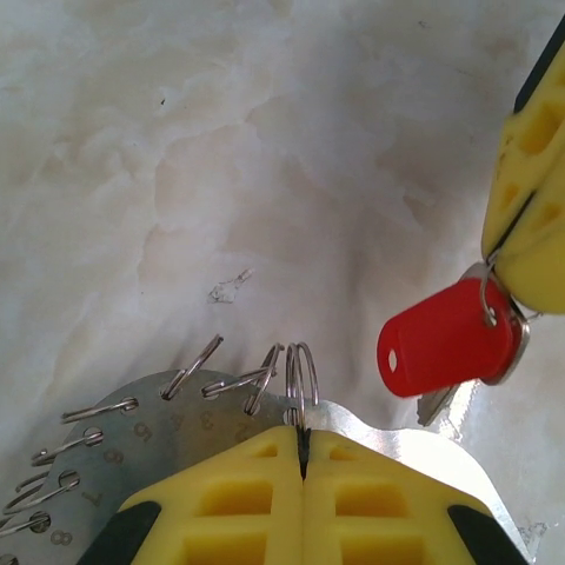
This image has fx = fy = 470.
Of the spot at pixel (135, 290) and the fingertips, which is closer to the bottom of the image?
The fingertips
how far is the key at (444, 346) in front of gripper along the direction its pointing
2 centimeters
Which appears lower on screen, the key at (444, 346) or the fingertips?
The fingertips
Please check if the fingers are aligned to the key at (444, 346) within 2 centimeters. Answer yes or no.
No
